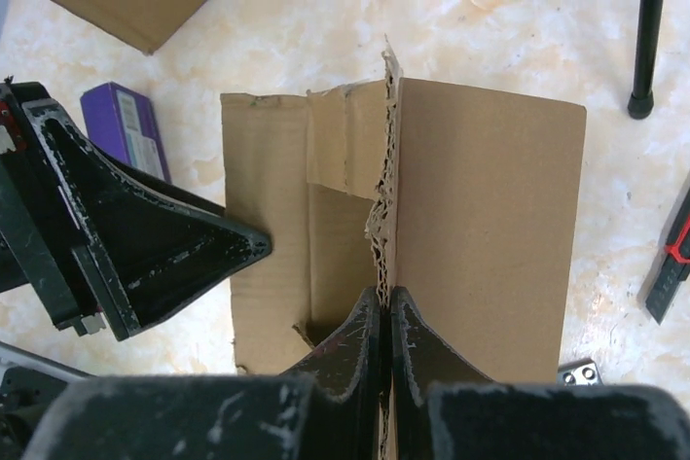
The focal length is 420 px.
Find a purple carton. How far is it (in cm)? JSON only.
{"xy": [117, 111], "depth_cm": 40.7}
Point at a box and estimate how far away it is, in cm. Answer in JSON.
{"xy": [467, 153], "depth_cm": 19.5}
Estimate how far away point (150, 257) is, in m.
0.19
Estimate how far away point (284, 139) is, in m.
0.23
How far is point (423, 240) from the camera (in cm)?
19.1
